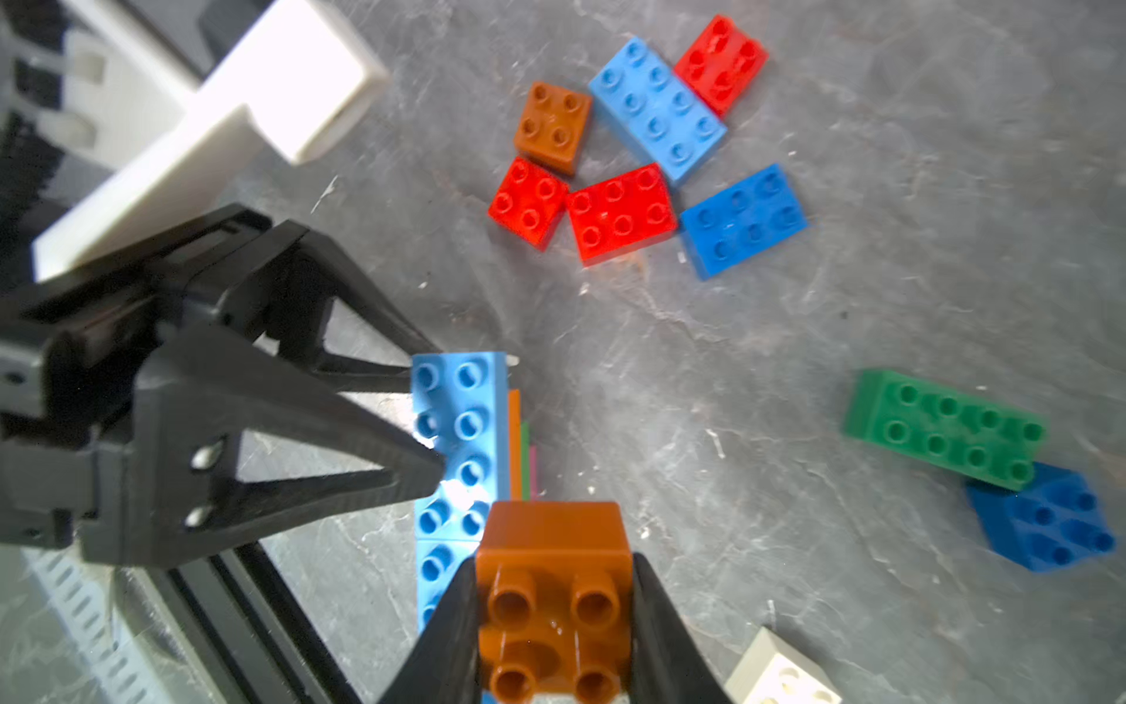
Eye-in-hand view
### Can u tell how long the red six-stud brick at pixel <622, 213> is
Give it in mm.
It measures roughly 48 millimetres.

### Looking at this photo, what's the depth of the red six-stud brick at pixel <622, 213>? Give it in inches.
Close to 7.6 inches.

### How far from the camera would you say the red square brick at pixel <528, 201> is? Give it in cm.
About 19.9 centimetres.

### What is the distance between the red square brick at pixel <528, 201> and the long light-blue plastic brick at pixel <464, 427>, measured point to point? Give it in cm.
My estimate is 11.4 centimetres.

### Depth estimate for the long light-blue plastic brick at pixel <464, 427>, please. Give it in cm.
14.0 centimetres from the camera.

